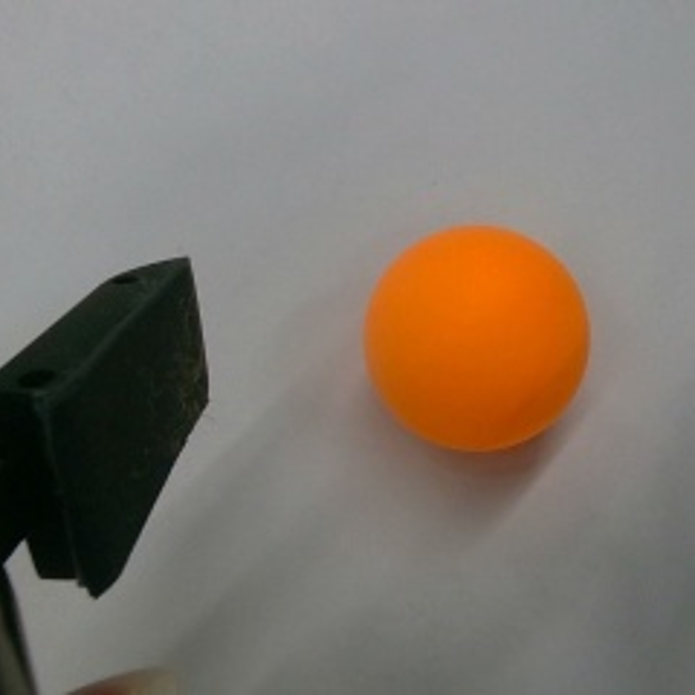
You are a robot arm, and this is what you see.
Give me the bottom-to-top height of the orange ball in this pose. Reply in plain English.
The orange ball rises 3.8 cm from the work surface.
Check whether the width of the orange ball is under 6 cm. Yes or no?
yes
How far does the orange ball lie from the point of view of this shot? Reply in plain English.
The orange ball is at a depth of 9.5 cm.
